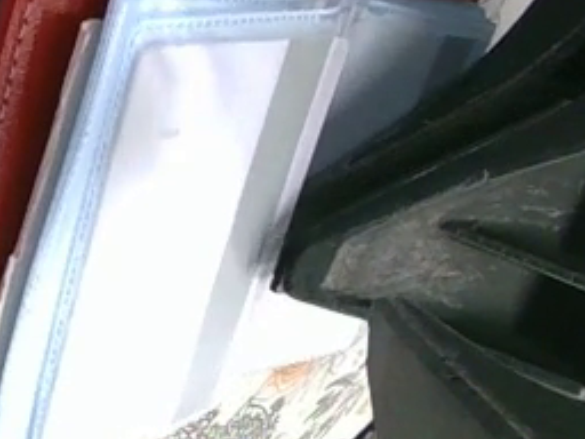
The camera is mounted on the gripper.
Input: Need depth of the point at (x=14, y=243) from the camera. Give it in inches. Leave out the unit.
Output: 5.8
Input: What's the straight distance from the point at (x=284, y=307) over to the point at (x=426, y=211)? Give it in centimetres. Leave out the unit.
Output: 4.3
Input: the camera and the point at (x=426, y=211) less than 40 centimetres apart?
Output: yep
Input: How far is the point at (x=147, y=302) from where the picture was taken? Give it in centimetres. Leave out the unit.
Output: 17.8
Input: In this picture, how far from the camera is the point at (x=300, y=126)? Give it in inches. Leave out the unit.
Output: 7.5
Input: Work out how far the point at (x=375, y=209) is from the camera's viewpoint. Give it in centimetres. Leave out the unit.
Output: 20.0
